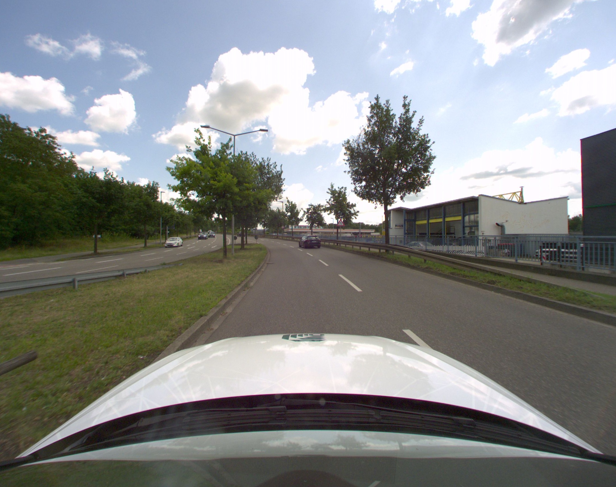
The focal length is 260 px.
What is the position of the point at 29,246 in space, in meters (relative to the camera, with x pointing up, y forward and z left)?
(-0.36, 28.33, 31.47)

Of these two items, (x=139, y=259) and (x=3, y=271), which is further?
(x=139, y=259)

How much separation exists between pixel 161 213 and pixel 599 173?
41994 millimetres

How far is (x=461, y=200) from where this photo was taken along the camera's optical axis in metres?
29.8

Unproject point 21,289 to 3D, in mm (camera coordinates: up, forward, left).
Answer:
(-1079, 6076, 6925)

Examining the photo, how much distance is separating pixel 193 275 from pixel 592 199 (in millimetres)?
21199

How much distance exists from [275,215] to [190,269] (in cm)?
5230

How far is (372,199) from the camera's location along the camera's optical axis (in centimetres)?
1852

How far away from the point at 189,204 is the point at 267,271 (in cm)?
571

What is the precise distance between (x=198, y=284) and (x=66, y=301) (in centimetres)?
294

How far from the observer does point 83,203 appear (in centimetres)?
2210

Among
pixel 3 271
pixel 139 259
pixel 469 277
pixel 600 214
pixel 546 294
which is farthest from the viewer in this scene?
pixel 139 259

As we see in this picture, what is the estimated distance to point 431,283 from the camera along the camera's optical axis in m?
7.67

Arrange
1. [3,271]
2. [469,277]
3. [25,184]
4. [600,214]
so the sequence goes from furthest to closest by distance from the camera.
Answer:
[25,184]
[600,214]
[3,271]
[469,277]

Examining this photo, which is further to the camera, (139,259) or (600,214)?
(139,259)

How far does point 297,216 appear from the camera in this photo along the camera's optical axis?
5242 cm

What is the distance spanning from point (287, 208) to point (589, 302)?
158ft

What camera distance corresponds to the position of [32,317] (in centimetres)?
474

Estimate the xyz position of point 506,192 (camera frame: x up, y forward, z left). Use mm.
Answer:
(5783, 30176, -22554)

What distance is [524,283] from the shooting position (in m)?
6.31

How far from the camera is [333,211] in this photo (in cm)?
2754

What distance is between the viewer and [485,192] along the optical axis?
2713cm
